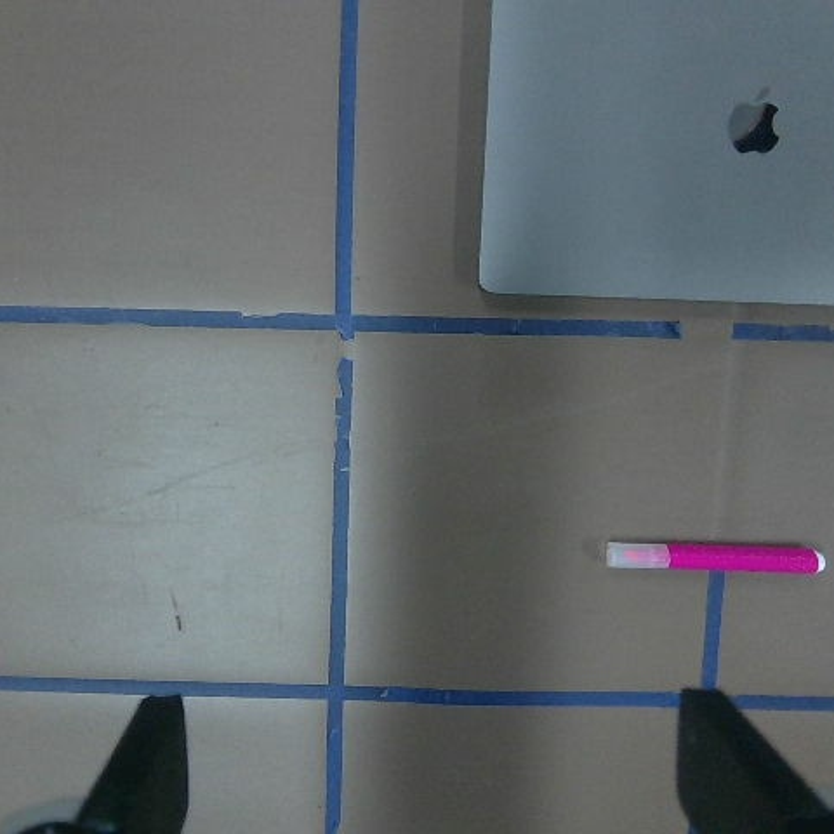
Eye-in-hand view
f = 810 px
<question>How far forward along the tool axis does the pen sit relative to the gripper's fingertips, in inches? Number only.</question>
<answer>13.4</answer>
<question>How much left-right adjustment before the fingers are lined up with the pen, in inches? Number only. Positive means left.</question>
<answer>-7.9</answer>
